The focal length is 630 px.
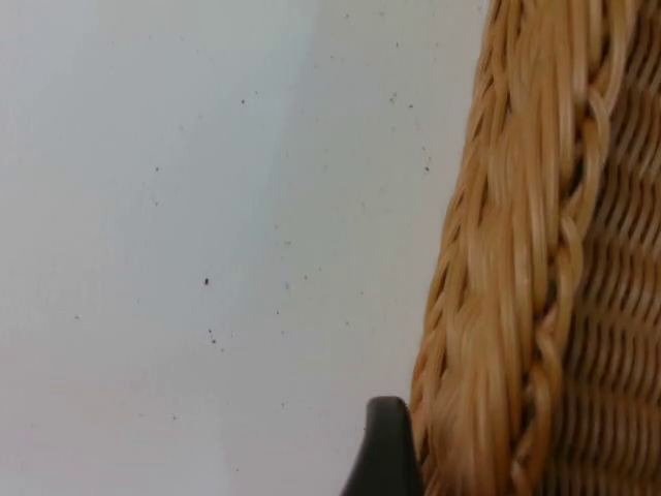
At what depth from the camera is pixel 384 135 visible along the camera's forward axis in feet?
0.607

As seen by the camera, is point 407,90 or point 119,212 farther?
point 407,90

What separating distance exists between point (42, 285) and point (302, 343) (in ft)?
0.215

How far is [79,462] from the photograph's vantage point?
14.8cm

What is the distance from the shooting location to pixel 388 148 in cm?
18.5

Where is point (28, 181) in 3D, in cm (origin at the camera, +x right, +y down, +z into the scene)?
(-7.0, -1.8, 14.6)

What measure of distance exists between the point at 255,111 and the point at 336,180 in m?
0.029

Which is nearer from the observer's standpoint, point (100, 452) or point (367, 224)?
point (100, 452)

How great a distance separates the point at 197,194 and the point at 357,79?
2.29 inches

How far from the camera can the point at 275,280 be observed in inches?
6.68

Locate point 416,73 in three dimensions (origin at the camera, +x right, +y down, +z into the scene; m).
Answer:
(0.025, -0.055, 0.190)

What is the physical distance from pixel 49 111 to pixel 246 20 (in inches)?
2.19

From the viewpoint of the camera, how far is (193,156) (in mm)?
162

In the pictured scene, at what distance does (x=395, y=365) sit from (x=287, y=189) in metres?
0.059

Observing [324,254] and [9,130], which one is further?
[324,254]

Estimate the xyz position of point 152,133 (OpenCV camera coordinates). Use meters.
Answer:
(-0.045, -0.031, 0.158)

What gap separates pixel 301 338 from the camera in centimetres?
17.2

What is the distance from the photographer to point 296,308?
17.2 centimetres

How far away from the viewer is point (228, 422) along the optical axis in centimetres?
16.3

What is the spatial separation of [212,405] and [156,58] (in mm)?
88

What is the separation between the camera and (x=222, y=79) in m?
0.166
